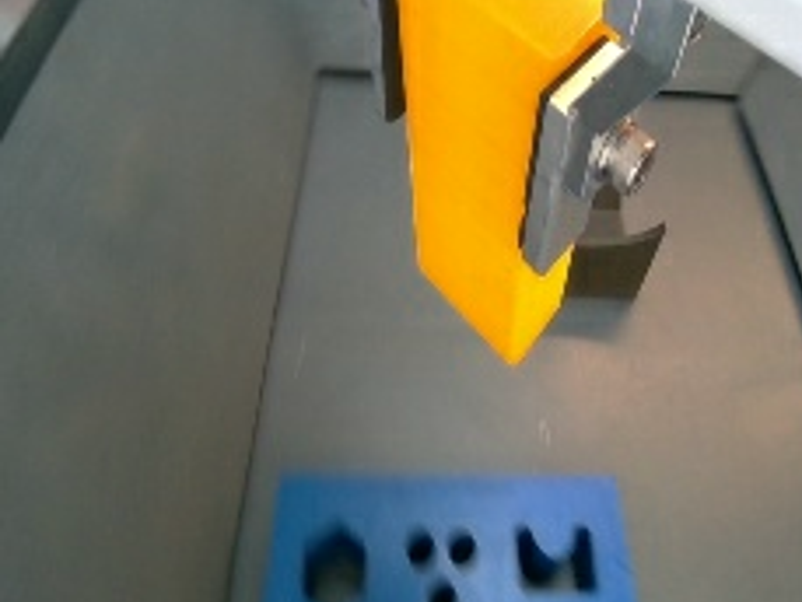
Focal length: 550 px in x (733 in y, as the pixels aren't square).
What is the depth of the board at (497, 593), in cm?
34.1
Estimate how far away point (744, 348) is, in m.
0.492
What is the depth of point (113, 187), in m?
0.385
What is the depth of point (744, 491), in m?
0.429
